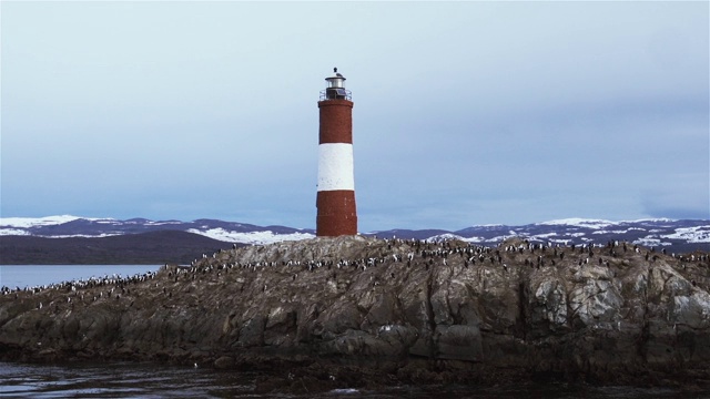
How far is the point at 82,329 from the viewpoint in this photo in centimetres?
4481

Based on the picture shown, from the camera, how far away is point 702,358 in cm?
3366

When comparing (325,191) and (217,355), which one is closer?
(217,355)

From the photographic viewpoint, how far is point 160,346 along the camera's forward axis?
42.8 m

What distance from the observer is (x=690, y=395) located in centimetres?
3061

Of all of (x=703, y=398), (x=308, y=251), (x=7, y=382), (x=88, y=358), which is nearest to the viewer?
(x=703, y=398)

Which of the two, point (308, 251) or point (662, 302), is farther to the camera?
point (308, 251)

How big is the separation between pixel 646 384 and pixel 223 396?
17.8 metres

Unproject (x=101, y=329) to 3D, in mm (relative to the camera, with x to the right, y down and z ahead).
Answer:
(-14999, 7713, 44875)

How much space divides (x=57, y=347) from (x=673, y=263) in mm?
34703

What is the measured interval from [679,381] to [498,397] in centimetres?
803

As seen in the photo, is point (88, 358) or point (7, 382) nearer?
point (7, 382)

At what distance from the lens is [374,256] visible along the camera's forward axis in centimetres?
5056

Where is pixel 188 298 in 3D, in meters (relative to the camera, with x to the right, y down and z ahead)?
(-10.09, 6.00, 45.81)

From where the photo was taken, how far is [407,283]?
39.6 meters

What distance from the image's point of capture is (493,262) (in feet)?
131

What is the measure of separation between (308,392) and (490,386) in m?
7.91

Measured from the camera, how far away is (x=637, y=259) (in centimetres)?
3853

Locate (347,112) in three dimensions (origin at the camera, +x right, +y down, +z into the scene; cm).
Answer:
(-53, -641, 5581)

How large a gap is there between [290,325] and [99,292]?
674 inches

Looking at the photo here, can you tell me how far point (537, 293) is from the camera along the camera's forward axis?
36062 millimetres

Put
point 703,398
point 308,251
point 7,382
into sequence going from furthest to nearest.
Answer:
1. point 308,251
2. point 7,382
3. point 703,398

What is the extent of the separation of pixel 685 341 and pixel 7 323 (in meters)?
38.7
